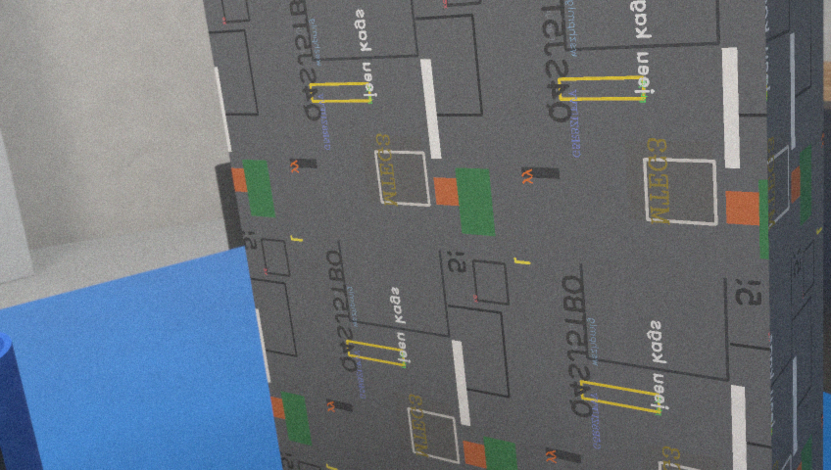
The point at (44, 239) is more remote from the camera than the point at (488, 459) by 3315 millimetres.
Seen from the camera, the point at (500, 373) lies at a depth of 311 millimetres.
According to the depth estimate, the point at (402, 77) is 299 millimetres from the camera.
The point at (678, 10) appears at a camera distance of 245 millimetres.
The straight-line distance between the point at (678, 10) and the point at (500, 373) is 126 millimetres.
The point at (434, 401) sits 331 millimetres from the camera.
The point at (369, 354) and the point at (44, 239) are 3564 millimetres apart.
